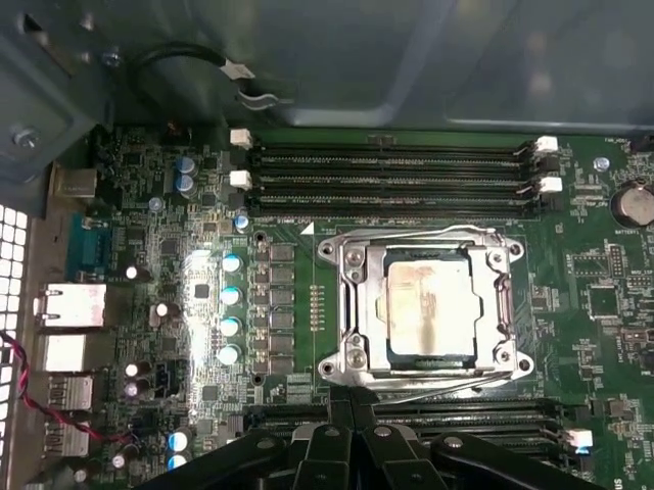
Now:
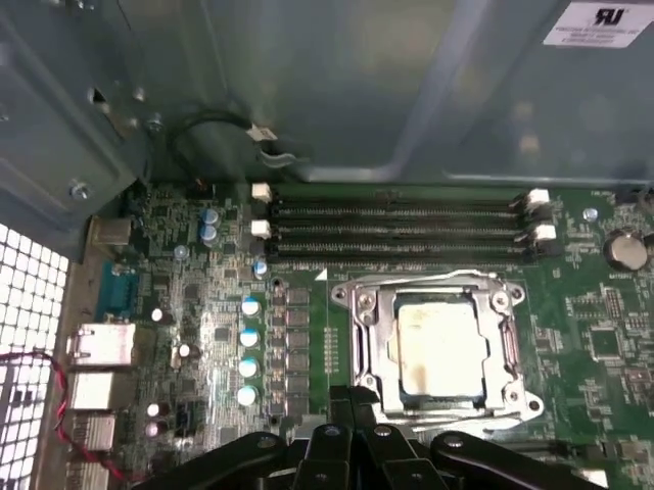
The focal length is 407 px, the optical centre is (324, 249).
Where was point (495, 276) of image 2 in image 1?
[493, 231]
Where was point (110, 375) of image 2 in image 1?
[83, 336]
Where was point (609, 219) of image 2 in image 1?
[621, 170]
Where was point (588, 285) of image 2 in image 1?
[591, 241]
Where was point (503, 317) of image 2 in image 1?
[499, 275]
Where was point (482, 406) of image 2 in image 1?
[472, 366]
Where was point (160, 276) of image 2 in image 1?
[135, 229]
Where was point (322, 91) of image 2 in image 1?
[303, 19]
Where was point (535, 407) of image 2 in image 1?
[526, 367]
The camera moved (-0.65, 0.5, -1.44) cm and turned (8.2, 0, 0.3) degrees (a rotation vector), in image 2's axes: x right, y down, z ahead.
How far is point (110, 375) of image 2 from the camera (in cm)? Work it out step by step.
In image 1: (83, 336)
Lens distortion: small
Without the rotation = (83, 336) rotated by (-8.2, 0, -0.3) degrees = (73, 401)
Shift in x = 73 - 110 = -37 px
Pixels from centre = 73 - 324 = -251 px
Depth = (focal length × move right - pixels from centre × move ahead) / shift = (407 × (-0.65) - (-251) × (-1.44)) / (-37) = (-264.55 - 361.44) / (-37) = -625.99 / (-37) = 16.9 cm
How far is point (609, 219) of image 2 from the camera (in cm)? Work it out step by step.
In image 1: (621, 170)
Lens distortion: small
Without the rotation = (621, 170) rotated by (-8.2, 0, -0.3) degrees = (616, 228)
Shift in y = 228 - 219 = 9 px, too small to triangulate
Depth by eye ≈ 23.3 cm
